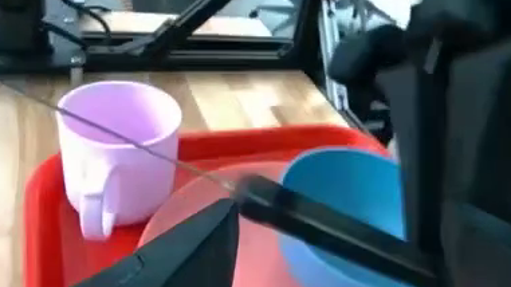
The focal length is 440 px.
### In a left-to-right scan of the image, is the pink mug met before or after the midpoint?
before

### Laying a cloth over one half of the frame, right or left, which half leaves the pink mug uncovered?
right

